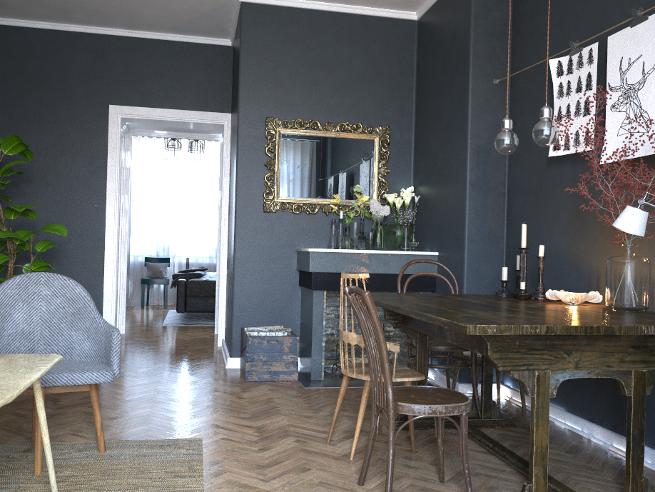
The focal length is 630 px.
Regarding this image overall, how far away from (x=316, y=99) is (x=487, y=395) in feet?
9.35

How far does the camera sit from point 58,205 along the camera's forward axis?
5.89m

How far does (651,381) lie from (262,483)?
5.08ft

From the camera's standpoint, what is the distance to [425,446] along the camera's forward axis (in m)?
3.11

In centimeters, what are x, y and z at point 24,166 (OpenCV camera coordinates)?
(-279, -74, 584)

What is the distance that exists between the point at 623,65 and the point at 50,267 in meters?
4.05

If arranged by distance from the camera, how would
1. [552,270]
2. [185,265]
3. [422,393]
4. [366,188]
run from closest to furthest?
[422,393], [552,270], [366,188], [185,265]

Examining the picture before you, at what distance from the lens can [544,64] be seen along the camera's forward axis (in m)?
3.96

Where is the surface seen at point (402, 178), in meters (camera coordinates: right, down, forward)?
(0.64, -0.58, 5.38)

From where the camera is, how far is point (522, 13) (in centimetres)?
425

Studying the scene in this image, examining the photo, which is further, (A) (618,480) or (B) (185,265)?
(B) (185,265)

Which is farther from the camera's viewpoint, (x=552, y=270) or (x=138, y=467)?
(x=552, y=270)

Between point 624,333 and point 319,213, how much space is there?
11.0ft

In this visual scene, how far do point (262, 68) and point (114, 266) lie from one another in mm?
2356

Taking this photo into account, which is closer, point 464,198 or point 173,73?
point 464,198

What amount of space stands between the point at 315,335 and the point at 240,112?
1897 millimetres

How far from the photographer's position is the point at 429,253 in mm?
4778

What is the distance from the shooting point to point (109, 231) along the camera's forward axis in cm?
595

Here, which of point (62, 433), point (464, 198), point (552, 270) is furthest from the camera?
point (464, 198)

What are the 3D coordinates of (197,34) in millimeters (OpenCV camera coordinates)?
(-1249, -2025, 6078)

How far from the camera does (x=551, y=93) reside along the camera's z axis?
3.87m

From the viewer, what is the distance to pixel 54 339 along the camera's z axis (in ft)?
9.72

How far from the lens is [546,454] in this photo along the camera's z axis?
88.3 inches
